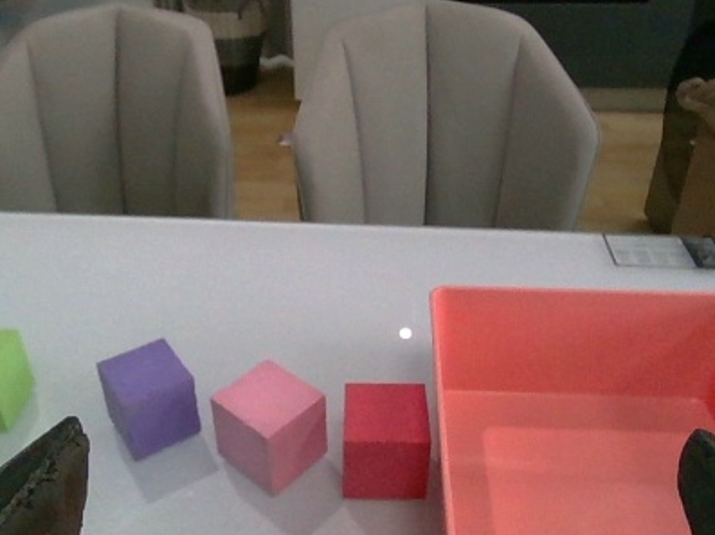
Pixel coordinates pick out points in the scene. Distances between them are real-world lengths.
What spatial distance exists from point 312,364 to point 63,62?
788mm

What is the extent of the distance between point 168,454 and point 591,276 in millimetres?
494

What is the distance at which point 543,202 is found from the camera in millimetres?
1193

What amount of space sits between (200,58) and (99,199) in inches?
12.58

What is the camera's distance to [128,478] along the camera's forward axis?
0.538 m

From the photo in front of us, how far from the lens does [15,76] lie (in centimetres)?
114.4

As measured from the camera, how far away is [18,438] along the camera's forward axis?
56.8cm

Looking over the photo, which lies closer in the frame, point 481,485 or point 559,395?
point 481,485

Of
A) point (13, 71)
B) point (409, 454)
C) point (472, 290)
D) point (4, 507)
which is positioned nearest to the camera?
point (4, 507)

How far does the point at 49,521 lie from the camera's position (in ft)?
0.275

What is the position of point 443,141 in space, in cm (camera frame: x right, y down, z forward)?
(14.3, -20.9, 120.9)

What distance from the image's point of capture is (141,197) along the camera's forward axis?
123.0 cm

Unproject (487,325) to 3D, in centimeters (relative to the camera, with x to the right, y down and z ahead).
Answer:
(10.4, 4.7, 58.3)

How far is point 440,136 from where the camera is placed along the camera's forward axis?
1208 millimetres

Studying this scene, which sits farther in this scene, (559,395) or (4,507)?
(559,395)

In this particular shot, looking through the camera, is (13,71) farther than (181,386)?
Yes

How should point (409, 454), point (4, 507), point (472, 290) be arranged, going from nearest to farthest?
point (4, 507), point (409, 454), point (472, 290)

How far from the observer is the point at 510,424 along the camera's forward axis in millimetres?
587

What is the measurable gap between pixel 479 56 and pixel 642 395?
717 mm

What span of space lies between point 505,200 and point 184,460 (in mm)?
831

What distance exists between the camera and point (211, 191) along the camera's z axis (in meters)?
1.144

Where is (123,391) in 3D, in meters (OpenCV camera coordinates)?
(-0.176, 0.094, 0.530)

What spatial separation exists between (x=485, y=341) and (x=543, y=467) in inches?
4.25
